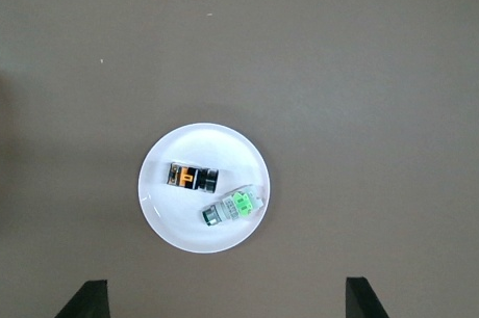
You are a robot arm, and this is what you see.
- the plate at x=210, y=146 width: 18.2 centimeters
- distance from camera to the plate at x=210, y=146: 57.2 centimeters
